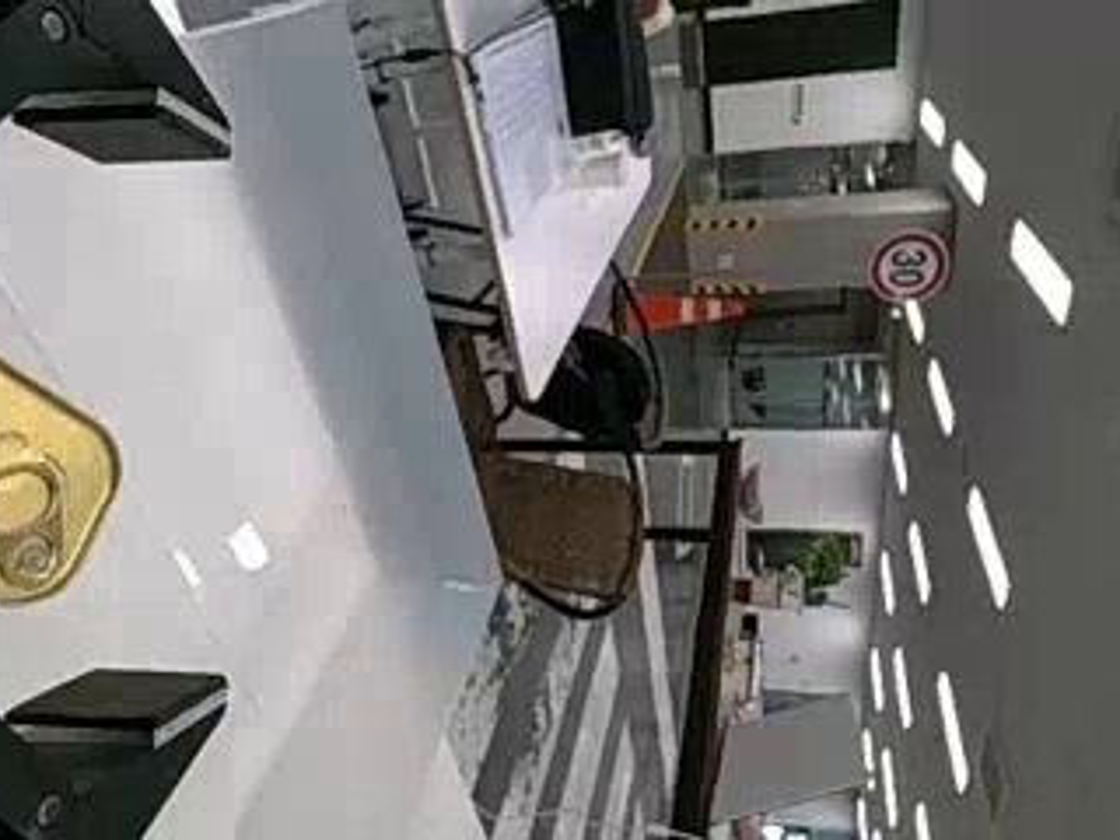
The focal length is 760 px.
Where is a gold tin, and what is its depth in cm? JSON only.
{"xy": [36, 463], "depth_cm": 20.7}
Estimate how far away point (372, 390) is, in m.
0.422
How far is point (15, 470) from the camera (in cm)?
20.1
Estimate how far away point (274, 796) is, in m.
0.373
